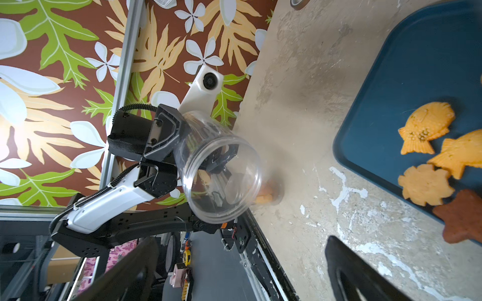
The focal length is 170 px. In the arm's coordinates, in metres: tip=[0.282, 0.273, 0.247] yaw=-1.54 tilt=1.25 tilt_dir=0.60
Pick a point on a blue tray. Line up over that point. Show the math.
Blue tray: at (427, 66)
Spot straight below the gripper: (408, 244)
Error right in the picture ~ 0.090 m
Error up in the picture ~ 0.191 m
Picture right, in the arm's axes = (cos(yaw), sin(yaw)) = (cos(-1.54), sin(-1.54)) = (0.031, -1.000)
Picture up, in the arm's axes = (-sin(yaw), cos(yaw)) = (1.000, 0.031)
Move = error right * picture right + error up * picture up = 0.090 * (0.031, -1.000) + 0.191 * (1.000, 0.031) = (0.194, -0.084) m
New position = tip + move = (0.282, 0.273) + (0.194, -0.084) = (0.476, 0.189) m
Length of the move = sqrt(0.194**2 + (-0.084)**2) = 0.211 m
Already lined up (within 0.02 m)? 0.211 >= 0.02, so no
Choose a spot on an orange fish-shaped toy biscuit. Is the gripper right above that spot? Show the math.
Orange fish-shaped toy biscuit: at (429, 121)
Spot straight below the gripper: (408, 244)
Error right in the picture ~ 0.068 m
Error up in the picture ~ 0.120 m
Picture right, in the arm's axes = (cos(yaw), sin(yaw)) = (cos(-1.54), sin(-1.54)) = (0.031, -1.000)
Picture up, in the arm's axes = (-sin(yaw), cos(yaw)) = (1.000, 0.031)
Move = error right * picture right + error up * picture up = 0.068 * (0.031, -1.000) + 0.120 * (1.000, 0.031) = (0.122, -0.064) m
New position = tip + move = (0.282, 0.273) + (0.122, -0.064) = (0.404, 0.209) m
Length of the move = sqrt(0.122**2 + (-0.064)**2) = 0.138 m
Lined up (within 0.02 m)? 0.138 >= 0.02, so no
